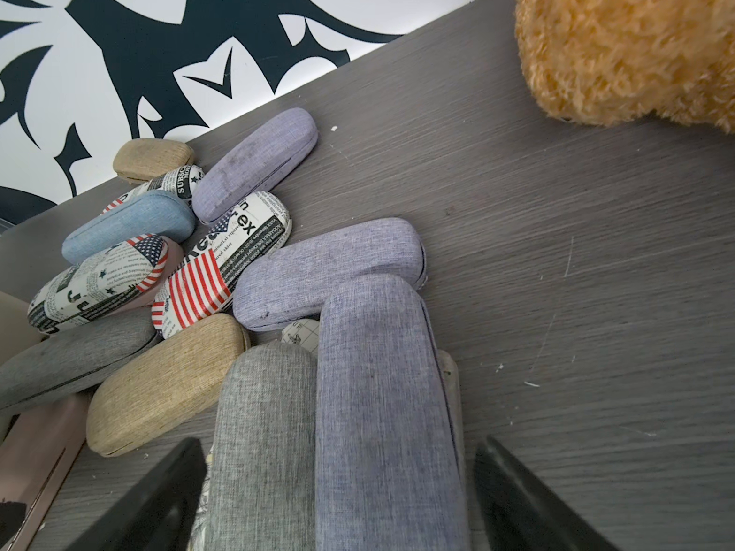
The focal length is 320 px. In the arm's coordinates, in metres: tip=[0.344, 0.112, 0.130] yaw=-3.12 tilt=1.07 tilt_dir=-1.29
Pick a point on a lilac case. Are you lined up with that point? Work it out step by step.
Lilac case: at (383, 402)
Spot straight below the gripper: (394, 459)
Error right in the image ≈ -0.004 m
Error up in the image ≈ 0.022 m
Image right, in the arm's axes = (cos(yaw), sin(yaw)) = (cos(-3.12), sin(-3.12)) = (-1.000, -0.022)
Image up, in the arm's axes = (-sin(yaw), cos(yaw)) = (0.022, -1.000)
Move = error right × image right + error up × image up = -0.004 × (-1.000, -0.022) + 0.022 × (0.022, -1.000) = (0.004, -0.022) m
New position = tip + move = (0.344, 0.112) + (0.004, -0.022) = (0.348, 0.090) m
Distance to move = √(0.004² + (-0.022)²) = 0.022 m
Lined up (within 0.02 m)? 0.022 ≥ 0.02, so no
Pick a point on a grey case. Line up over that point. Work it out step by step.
Grey case: at (265, 451)
Spot straight below the gripper: (394, 459)
Error right in the image ≈ -0.064 m
Error up in the image ≈ 0.004 m
Image right, in the arm's axes = (cos(yaw), sin(yaw)) = (cos(-3.12), sin(-3.12)) = (-1.000, -0.022)
Image up, in the arm's axes = (-sin(yaw), cos(yaw)) = (0.022, -1.000)
Move = error right × image right + error up × image up = -0.064 × (-1.000, -0.022) + 0.004 × (0.022, -1.000) = (0.064, -0.003) m
New position = tip + move = (0.344, 0.112) + (0.064, -0.003) = (0.408, 0.109) m
Distance to move = √(0.064² + (-0.003)²) = 0.064 m
Lined up before the move (within 0.02 m)? 0.064 ≥ 0.02, so no
